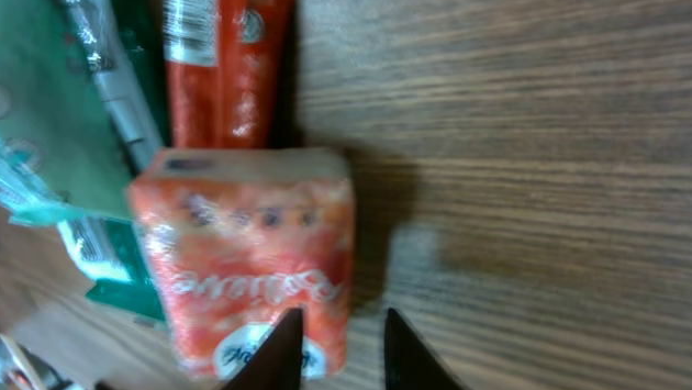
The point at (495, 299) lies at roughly 3.9 inches from the camera.
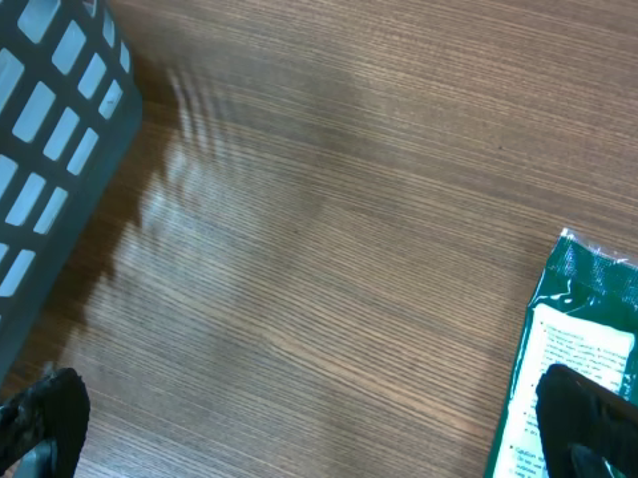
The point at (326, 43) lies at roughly 12.0 inches from the camera.
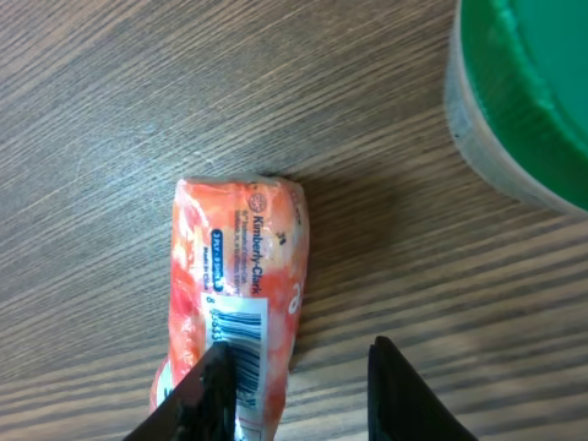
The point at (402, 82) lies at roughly 4.9 inches from the camera.
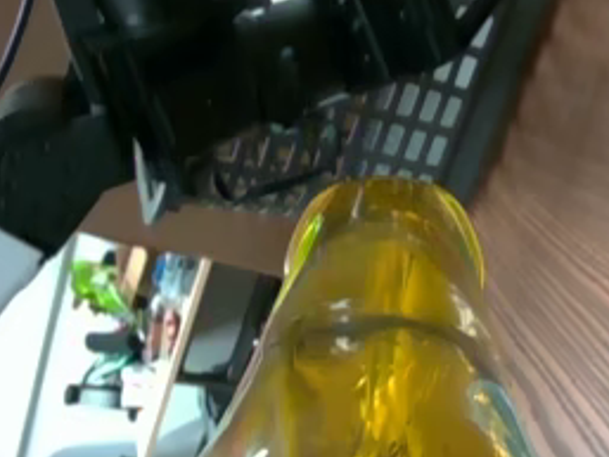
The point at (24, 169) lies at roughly 14.0 inches from the camera.
